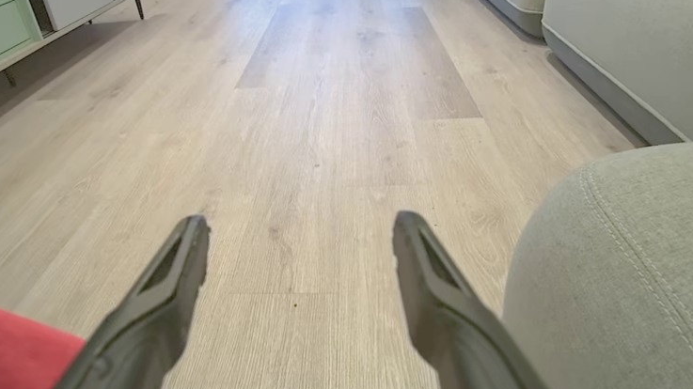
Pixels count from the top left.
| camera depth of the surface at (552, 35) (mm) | 1485 |
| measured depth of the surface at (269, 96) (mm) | 1482 |
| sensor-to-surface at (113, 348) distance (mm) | 80 |
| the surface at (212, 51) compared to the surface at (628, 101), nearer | surface at (628, 101) |
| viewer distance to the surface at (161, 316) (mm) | 90 |
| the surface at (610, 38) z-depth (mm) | 1142 |
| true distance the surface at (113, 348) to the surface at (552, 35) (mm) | 1643 |
